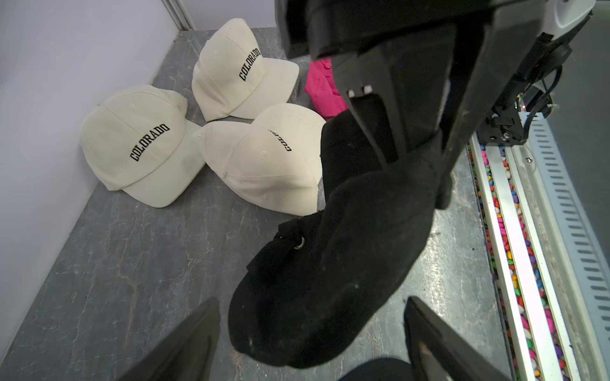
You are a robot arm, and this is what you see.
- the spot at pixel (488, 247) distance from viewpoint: 324 millimetres
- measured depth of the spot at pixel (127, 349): 310 millimetres
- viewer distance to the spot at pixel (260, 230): 359 millimetres
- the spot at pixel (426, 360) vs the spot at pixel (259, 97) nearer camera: the spot at pixel (426, 360)
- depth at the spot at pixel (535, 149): 366 millimetres
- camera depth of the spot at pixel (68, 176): 412 millimetres
